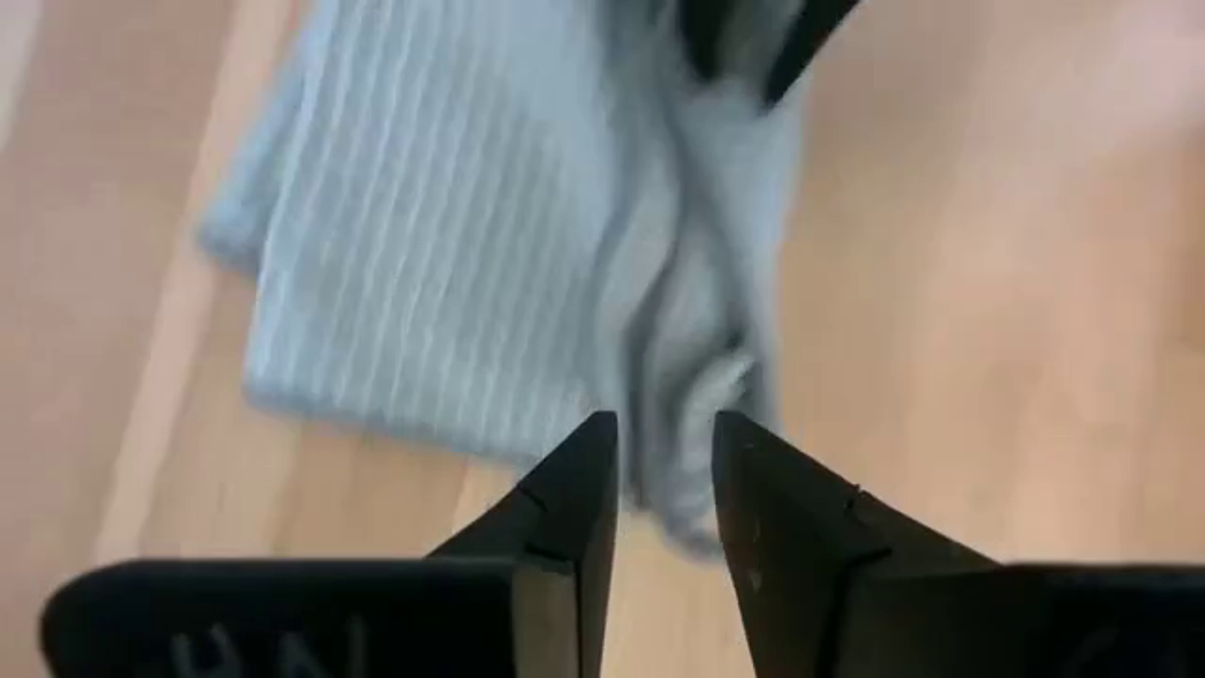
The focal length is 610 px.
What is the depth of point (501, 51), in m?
0.188
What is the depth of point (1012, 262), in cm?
21.6
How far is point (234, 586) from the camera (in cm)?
3.5
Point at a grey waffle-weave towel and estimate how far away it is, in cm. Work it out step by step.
Pixel: (503, 200)
Edge pixels: (202, 228), (772, 279)
Span in pixels = sqrt((772 - 202)^2 + (279 - 228)^2) = 572 px
True span: about 17.3 cm
Distance = focal length * true span / span in pixels = 610 * 17.3 / 572 = 18.4 cm
